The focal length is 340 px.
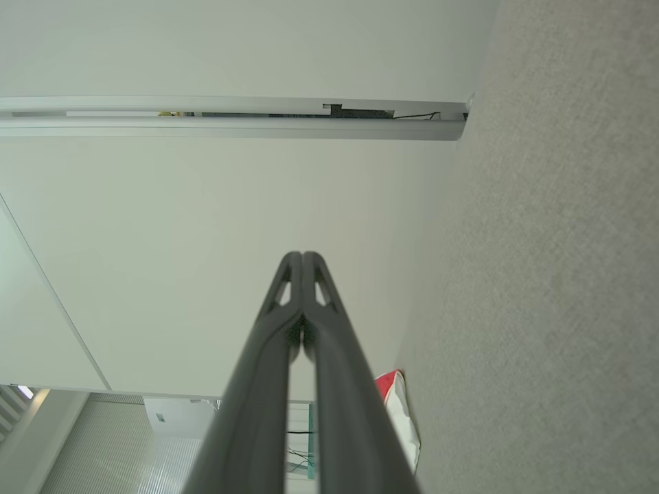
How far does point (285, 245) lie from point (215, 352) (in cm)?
51.5

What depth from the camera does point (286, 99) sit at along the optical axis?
624 mm

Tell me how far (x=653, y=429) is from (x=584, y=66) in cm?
17.5

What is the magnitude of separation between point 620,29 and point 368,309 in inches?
33.53

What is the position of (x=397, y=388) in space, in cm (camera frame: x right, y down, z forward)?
(10.1, 21.1, 51.2)

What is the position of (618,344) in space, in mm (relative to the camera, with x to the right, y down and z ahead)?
(129, 44, 155)

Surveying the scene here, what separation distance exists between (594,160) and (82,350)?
1387 millimetres

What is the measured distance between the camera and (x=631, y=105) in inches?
5.96

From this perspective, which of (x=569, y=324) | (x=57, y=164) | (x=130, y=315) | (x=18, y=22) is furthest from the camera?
(x=130, y=315)

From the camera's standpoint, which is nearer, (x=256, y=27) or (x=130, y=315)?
(x=256, y=27)

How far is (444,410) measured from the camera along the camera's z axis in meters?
0.35

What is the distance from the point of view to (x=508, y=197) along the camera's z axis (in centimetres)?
25.0

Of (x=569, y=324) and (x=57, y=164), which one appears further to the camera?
(x=57, y=164)

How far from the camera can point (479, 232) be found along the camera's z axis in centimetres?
29.4

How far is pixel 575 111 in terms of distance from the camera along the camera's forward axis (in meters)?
0.19

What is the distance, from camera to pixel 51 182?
711 millimetres

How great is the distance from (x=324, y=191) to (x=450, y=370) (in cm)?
48.2

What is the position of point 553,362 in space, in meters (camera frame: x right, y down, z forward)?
(0.127, 0.065, 0.197)

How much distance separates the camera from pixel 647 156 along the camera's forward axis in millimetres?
143

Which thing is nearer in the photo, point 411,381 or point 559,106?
point 559,106

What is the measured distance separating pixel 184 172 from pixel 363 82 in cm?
40.9

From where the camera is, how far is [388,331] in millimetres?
1020

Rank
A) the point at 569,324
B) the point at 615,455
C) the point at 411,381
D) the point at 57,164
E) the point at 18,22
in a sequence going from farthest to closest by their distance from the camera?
the point at 57,164 → the point at 18,22 → the point at 411,381 → the point at 569,324 → the point at 615,455
